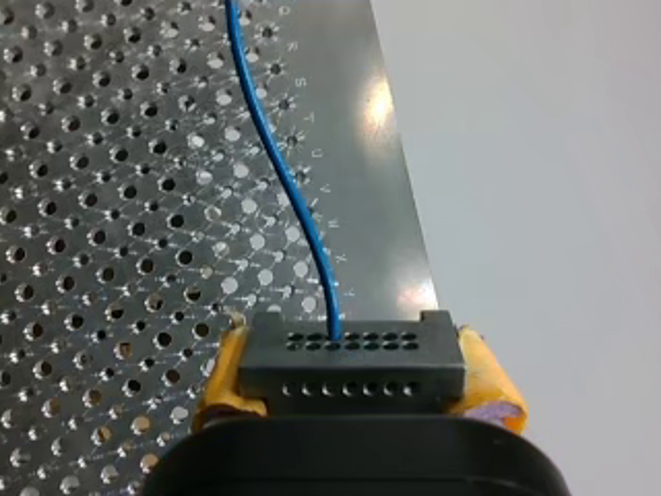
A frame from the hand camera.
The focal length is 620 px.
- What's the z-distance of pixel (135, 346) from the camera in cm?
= 33
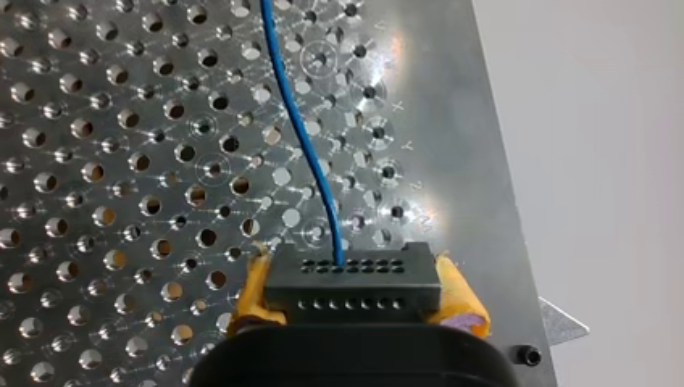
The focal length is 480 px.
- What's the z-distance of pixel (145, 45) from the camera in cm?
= 22
